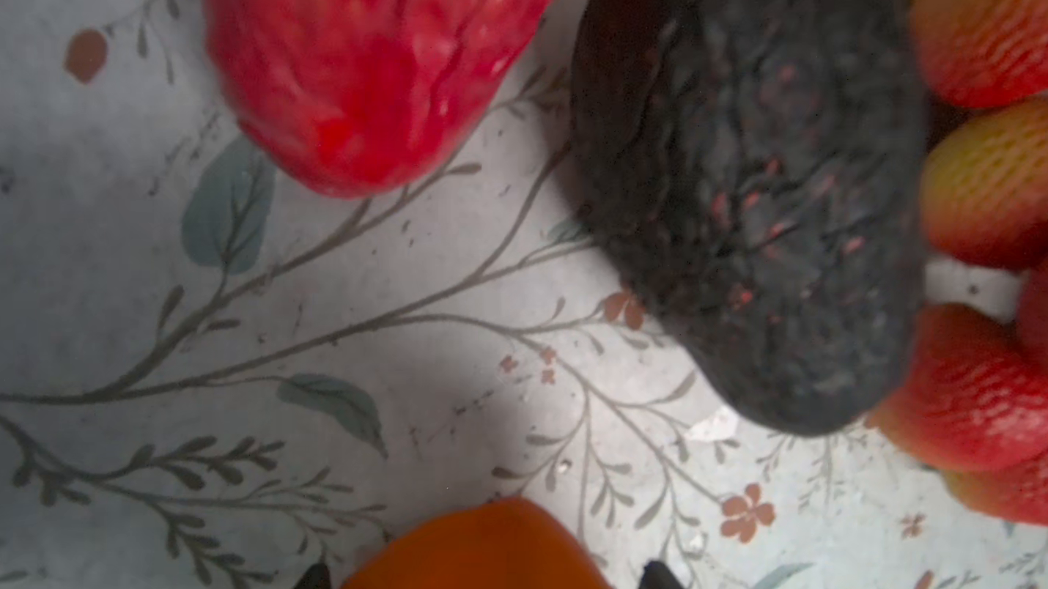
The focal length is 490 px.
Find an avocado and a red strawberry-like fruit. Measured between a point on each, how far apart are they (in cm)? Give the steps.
Avocado: pixel (748, 95), depth ~ 6.3 cm
Red strawberry-like fruit: pixel (973, 412), depth ~ 11.5 cm
Difference across the image ~ 9.4 cm
Depth difference = 11.5 - 6.3 = 5.2 cm
Straight-line distance = sqrt(difference across the image**2 + depth difference**2) = sqrt(9.4**2 + 5.2**2) = 10.7 cm
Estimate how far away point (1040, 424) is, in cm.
11.0
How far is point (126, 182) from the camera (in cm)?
8.8
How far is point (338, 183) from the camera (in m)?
0.079
